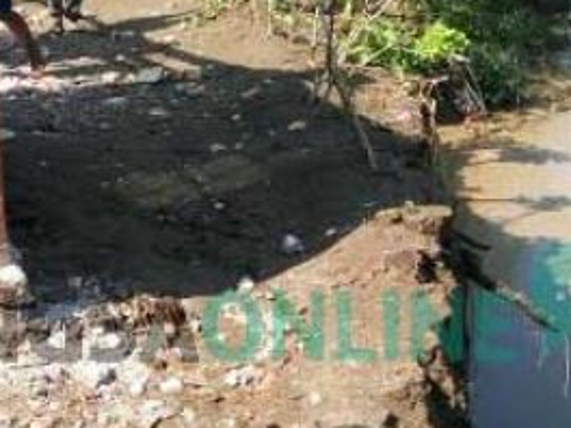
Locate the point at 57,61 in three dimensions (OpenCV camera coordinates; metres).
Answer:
(-1.62, -1.08, 8.80)

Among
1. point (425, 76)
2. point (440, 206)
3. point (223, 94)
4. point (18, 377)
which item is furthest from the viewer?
point (425, 76)

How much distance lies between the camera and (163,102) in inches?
292

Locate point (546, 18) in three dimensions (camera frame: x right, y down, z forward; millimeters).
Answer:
(3252, -2445, 15560)

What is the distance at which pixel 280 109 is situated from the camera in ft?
24.0

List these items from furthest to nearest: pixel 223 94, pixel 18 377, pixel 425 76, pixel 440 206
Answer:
pixel 425 76, pixel 223 94, pixel 440 206, pixel 18 377

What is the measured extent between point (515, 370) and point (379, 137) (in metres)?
1.47

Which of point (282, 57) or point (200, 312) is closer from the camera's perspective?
point (200, 312)

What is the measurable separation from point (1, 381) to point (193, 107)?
3.49m

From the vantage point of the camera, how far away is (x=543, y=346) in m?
6.98

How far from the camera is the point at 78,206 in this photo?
5331mm

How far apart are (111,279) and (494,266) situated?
13.5ft

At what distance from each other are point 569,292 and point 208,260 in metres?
3.38

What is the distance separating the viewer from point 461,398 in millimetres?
4667

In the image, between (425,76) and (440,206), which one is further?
(425,76)

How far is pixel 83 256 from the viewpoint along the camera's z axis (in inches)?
191

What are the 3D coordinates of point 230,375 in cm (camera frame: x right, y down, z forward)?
(-19, 54, 422)

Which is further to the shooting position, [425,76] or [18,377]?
[425,76]

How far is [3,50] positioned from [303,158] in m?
3.51

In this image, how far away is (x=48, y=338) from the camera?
4.30 meters

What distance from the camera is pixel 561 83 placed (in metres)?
13.2

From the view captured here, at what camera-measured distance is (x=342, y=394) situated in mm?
4093

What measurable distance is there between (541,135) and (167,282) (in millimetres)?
7146
